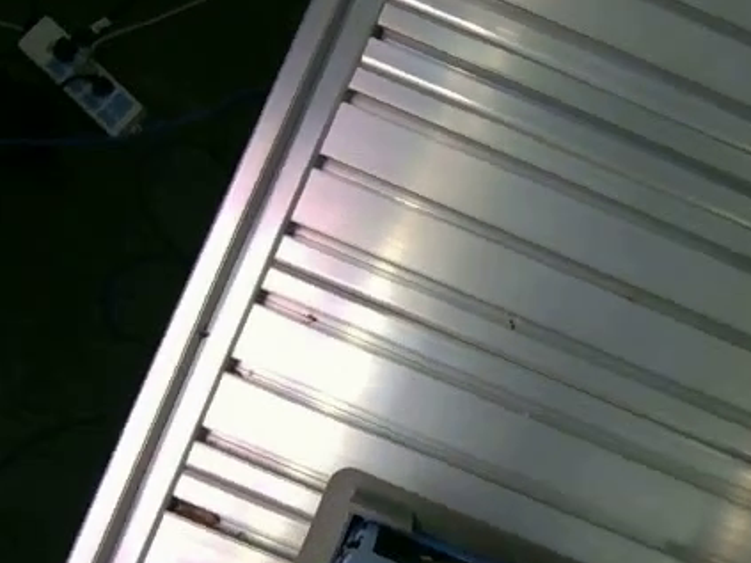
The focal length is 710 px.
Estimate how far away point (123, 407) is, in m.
1.188
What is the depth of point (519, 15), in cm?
38.8
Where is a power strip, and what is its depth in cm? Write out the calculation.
Position in the image: (118, 112)
Endpoints: (32, 27), (135, 130)
Span in pixels = √((135 - 32)² + (130 - 27)²) = 146 px
Real span ≈ 24.8 cm
Distance = focal length × real span / span in pixels = 710 × 24.8 / 146 = 120.6 cm
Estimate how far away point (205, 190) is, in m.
1.197
